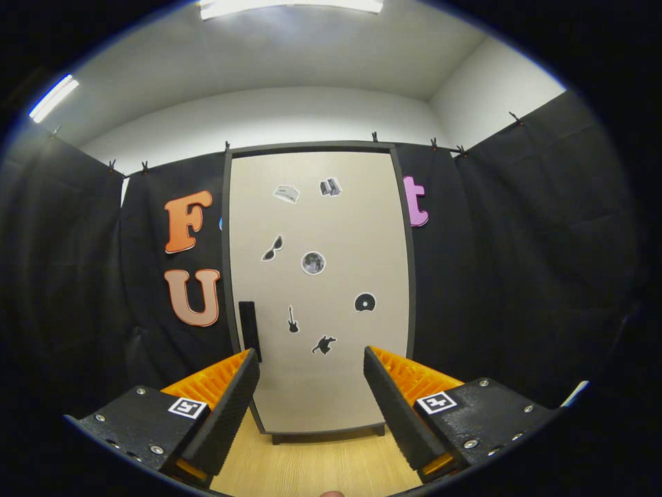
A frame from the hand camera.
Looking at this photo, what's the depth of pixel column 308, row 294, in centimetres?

Roughly 36cm.

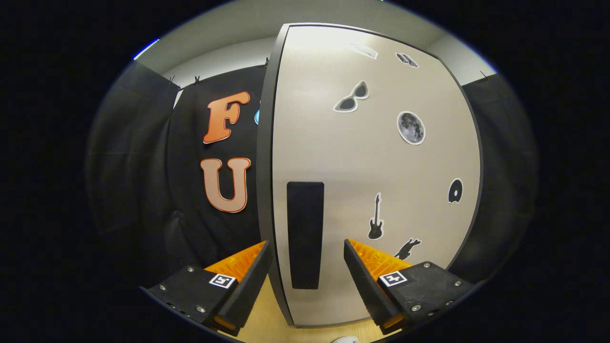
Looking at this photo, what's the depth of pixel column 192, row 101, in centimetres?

Roughly 67cm.

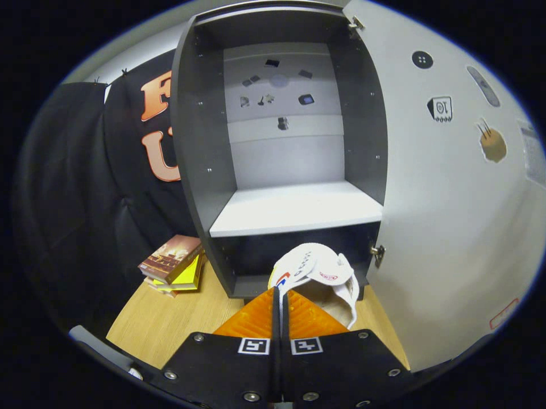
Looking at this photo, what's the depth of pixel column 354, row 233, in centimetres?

Roughly 49cm.

